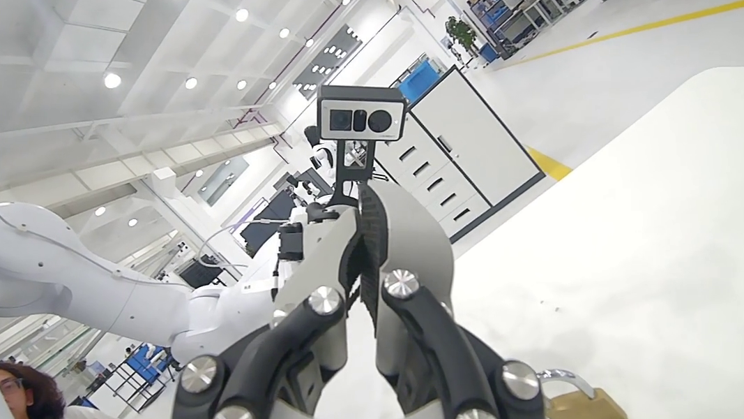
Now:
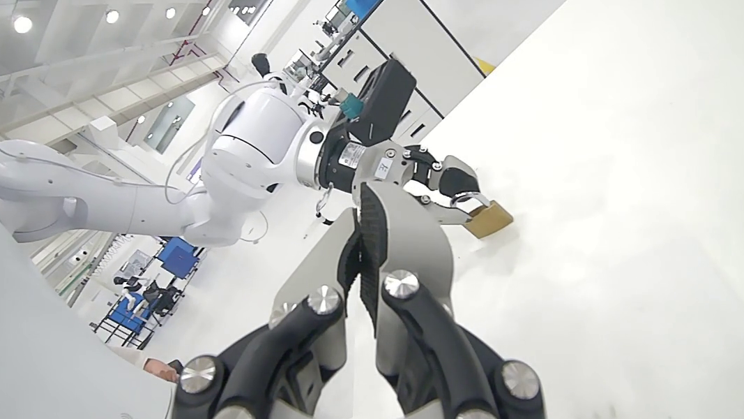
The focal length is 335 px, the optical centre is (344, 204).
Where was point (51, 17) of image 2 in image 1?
[138, 77]
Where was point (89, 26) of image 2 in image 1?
[170, 89]
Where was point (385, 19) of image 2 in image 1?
[436, 104]
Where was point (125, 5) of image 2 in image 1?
[203, 74]
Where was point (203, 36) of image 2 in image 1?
[266, 106]
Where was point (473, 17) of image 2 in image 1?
[526, 108]
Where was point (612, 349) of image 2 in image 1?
out of view
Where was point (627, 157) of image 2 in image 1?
out of view
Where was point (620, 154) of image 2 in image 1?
out of view
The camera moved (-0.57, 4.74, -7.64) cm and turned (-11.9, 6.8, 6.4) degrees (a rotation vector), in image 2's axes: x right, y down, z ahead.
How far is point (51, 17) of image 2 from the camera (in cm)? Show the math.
Match in image 1: (138, 77)
Lens distortion: too large to triangulate
Estimated depth ≈ 340.8 cm
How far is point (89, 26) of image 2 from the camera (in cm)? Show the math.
Match in image 1: (170, 89)
Lens distortion: too large to triangulate
Estimated depth ≈ 401.3 cm
